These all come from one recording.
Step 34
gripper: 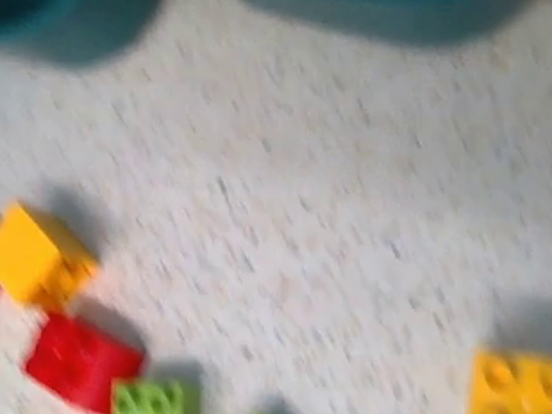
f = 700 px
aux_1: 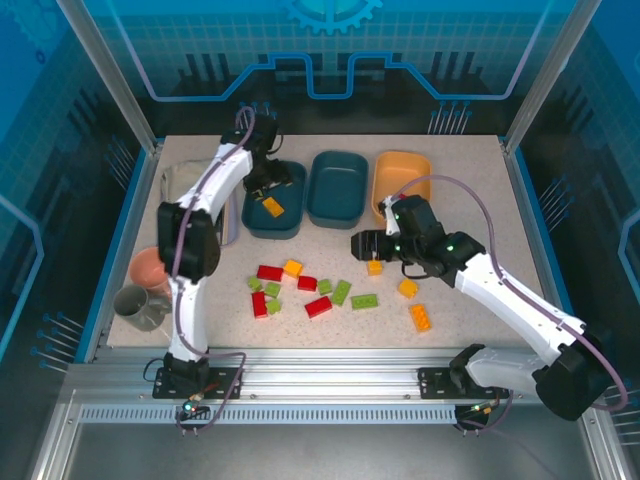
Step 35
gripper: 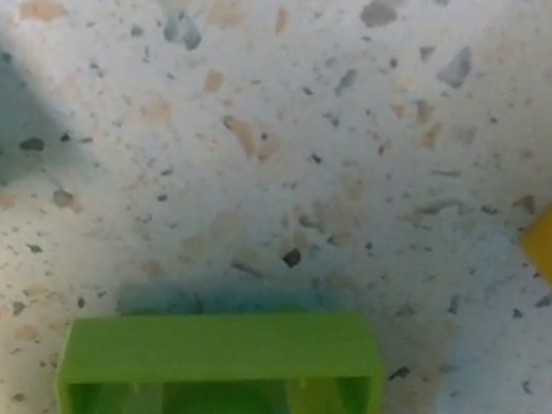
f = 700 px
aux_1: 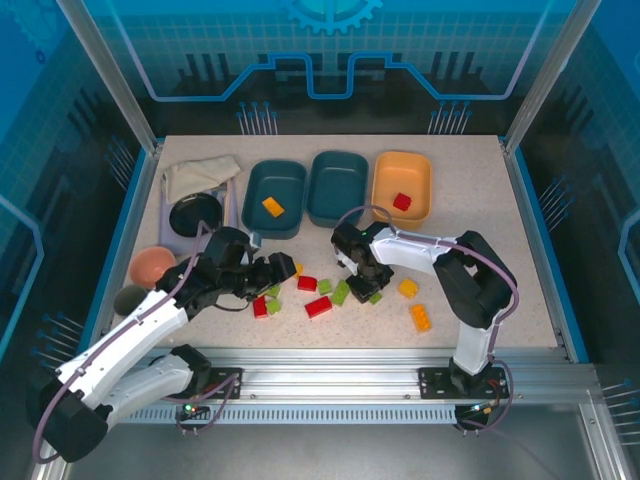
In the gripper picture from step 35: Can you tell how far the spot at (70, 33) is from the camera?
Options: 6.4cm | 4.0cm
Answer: 6.4cm
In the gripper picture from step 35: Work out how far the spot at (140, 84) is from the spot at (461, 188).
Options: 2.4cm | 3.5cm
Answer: 3.5cm
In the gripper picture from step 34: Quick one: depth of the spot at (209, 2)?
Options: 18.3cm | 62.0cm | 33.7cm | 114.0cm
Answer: 33.7cm
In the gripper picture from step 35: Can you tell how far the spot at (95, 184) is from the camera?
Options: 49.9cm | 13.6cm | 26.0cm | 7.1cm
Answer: 7.1cm
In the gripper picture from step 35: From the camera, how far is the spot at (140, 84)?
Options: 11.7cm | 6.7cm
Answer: 6.7cm
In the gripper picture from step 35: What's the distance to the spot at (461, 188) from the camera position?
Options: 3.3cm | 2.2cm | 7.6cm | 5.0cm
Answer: 7.6cm
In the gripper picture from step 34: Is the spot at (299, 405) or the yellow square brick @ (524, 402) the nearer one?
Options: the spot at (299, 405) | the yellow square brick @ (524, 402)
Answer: the yellow square brick @ (524, 402)
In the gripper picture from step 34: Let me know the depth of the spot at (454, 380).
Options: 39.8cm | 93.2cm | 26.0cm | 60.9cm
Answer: 26.0cm
